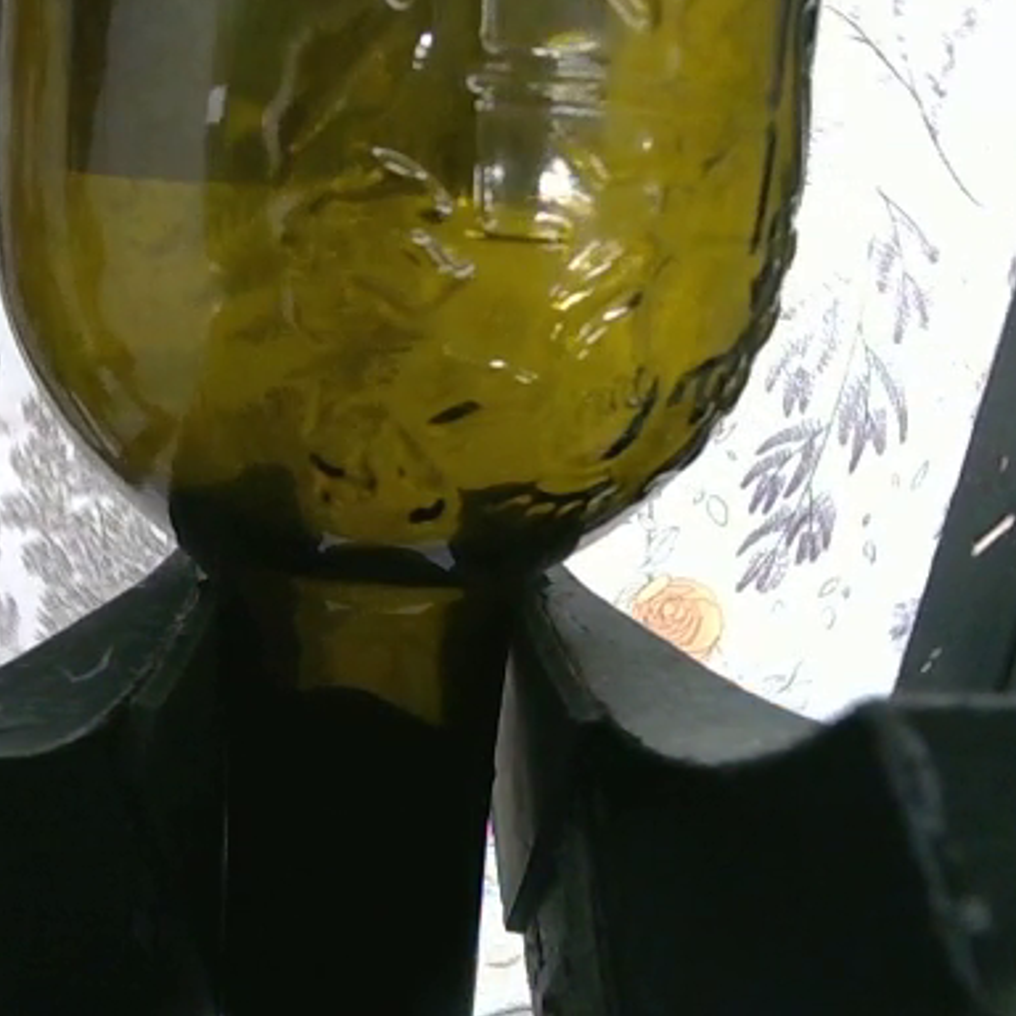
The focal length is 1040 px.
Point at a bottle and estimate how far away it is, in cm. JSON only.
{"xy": [406, 56], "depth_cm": 7.8}
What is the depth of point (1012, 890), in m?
0.032
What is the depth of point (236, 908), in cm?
11.7
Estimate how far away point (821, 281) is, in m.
0.252
